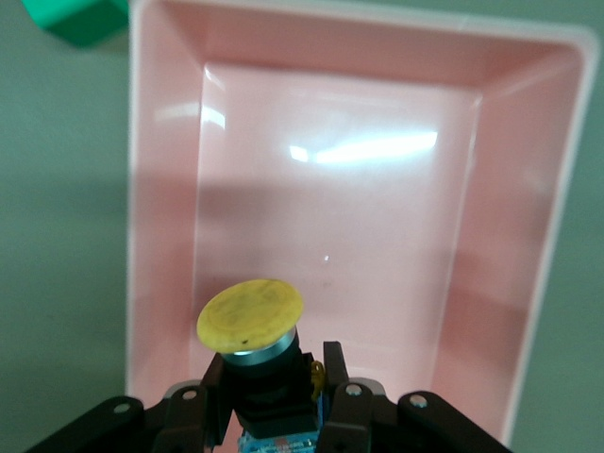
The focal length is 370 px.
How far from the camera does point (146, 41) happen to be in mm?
196

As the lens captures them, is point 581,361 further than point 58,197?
Yes

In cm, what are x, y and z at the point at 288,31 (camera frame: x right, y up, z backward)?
(-1.0, 11.8, -21.8)

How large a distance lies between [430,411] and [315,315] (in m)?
0.218

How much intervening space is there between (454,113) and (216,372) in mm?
261

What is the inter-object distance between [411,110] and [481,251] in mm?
122

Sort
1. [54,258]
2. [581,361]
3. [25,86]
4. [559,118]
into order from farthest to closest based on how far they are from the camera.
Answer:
[581,361]
[54,258]
[25,86]
[559,118]

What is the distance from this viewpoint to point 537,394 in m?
0.336

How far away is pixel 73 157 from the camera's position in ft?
0.962

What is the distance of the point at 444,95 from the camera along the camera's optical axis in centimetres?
28.6

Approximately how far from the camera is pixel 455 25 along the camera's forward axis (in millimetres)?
194

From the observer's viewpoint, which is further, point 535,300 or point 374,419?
point 535,300

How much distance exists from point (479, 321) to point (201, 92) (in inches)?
10.73

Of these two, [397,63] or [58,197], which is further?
[58,197]

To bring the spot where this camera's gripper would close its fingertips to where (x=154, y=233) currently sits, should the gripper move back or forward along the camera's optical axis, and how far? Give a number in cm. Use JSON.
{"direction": "forward", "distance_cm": 6.8}

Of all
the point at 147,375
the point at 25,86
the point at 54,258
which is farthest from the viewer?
the point at 54,258

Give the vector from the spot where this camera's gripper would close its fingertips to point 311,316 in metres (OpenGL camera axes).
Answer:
(0.018, -0.017, -0.155)

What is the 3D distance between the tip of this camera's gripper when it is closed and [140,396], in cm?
13.1

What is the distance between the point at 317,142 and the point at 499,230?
14.9cm

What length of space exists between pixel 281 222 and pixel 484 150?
168 mm

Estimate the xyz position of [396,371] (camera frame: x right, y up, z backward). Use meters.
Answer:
(0.084, -0.129, -0.328)

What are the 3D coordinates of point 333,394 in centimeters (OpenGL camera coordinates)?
(1.0, -5.5, -12.1)

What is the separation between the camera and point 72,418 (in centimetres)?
33.5

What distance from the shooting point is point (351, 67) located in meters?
0.265

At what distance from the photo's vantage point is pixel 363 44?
0.740 feet

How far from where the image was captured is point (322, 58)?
10.09 inches

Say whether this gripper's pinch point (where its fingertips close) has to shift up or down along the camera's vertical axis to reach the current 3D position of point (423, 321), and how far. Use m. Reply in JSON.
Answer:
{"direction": "down", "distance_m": 0.022}
